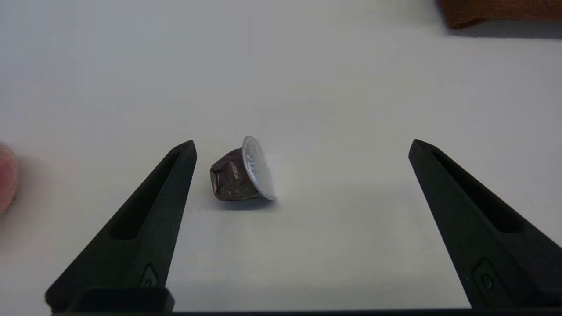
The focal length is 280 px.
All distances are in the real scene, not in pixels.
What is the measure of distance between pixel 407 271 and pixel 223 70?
0.554 ft

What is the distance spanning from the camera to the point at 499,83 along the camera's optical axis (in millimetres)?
187

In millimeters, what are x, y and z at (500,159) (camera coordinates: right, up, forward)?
(126, 2, 164)

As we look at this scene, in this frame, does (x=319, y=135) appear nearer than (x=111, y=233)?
No

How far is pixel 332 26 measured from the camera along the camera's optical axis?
214mm

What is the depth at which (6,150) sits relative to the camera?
6.05 inches

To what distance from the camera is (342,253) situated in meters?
0.14

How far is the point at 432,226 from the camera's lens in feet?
0.49

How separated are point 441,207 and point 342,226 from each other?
61 millimetres

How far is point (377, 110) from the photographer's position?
181 mm

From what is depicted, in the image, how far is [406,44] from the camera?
0.20 m

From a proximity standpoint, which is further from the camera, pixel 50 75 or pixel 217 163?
pixel 50 75

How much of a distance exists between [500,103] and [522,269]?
0.515ft

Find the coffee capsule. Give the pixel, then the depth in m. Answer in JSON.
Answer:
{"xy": [242, 170], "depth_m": 0.143}

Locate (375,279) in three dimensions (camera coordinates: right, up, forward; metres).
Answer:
(0.044, -0.058, 0.140)

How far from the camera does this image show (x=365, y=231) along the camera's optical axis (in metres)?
0.15

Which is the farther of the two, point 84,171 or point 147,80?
point 147,80

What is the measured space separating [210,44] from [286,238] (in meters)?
0.15
